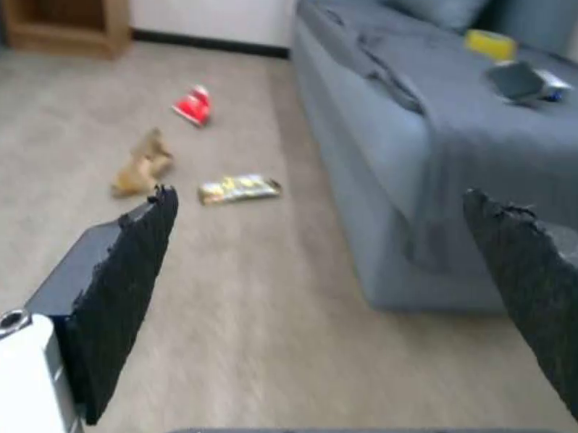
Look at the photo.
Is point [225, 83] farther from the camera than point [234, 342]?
Yes.
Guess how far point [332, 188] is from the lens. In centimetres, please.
94.3
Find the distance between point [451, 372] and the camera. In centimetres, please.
59.9
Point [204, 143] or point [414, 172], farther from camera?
point [204, 143]
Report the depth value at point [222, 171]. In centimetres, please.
98.4
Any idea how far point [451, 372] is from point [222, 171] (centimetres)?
66.7
